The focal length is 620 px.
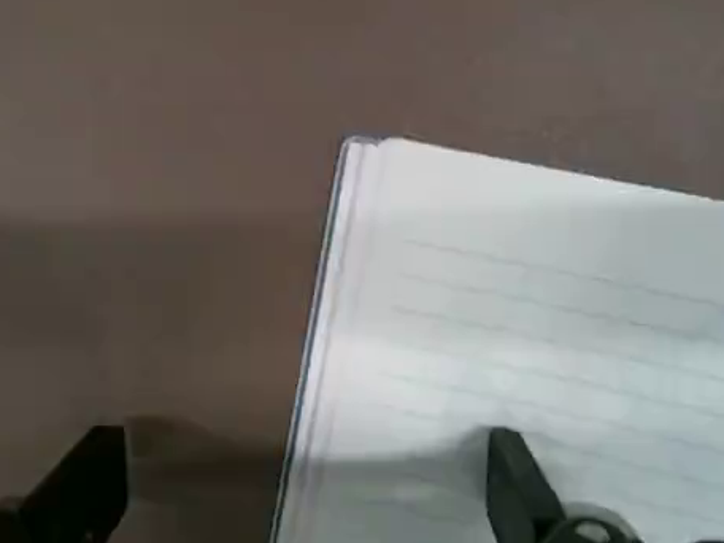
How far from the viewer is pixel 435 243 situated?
0.474 feet

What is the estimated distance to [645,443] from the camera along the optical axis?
148mm

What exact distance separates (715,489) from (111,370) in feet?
0.483

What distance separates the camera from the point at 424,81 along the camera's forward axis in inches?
5.70

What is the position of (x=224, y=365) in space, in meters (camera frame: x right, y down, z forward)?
(-0.034, 0.023, 0.151)

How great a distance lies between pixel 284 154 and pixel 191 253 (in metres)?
0.033

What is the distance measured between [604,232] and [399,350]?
55 millimetres

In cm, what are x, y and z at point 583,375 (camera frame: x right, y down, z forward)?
(5.2, 2.4, 14.7)

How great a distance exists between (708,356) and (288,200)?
10.5cm

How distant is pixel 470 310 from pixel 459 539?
5.5 cm

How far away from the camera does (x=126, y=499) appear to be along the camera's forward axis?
0.143 meters

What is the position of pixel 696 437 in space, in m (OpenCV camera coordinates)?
(0.078, 0.039, 0.148)

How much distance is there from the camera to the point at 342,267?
146 mm

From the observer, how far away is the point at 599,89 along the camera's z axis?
14.5 cm

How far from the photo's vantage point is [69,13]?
143 millimetres

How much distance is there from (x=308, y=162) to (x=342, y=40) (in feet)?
0.099

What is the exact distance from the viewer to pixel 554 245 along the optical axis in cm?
14.4

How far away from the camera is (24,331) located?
150 mm
